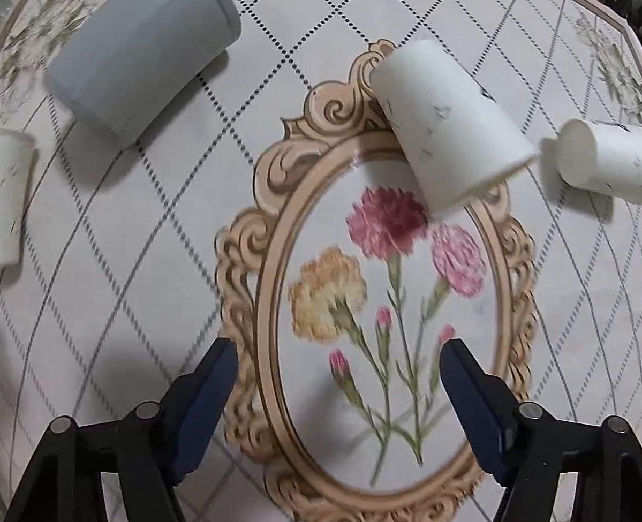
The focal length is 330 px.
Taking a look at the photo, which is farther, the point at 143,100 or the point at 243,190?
the point at 243,190

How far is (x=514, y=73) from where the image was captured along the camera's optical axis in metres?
0.213

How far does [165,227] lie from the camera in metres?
0.186

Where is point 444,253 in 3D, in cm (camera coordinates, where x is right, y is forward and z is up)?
(7.9, 20.1, 0.5)

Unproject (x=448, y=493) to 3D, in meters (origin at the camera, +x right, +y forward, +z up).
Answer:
(0.096, 0.194, -0.180)

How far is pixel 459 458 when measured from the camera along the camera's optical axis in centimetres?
19.5

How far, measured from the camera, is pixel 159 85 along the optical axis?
5.81 inches

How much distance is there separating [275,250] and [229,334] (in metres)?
0.057

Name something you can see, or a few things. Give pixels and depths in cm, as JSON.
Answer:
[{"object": "grey mug", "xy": [143, 43], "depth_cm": 12.3}, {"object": "tipped white cup", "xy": [448, 134], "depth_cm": 14.3}]

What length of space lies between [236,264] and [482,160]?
0.471ft

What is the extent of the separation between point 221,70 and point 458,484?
34.9 centimetres

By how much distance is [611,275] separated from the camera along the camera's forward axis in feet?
0.705

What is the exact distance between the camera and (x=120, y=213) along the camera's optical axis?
7.22 inches

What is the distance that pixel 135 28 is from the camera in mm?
116

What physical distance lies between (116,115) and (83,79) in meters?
0.029

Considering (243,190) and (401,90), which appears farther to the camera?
(243,190)

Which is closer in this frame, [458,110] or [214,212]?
[458,110]

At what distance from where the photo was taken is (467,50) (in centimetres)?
20.9
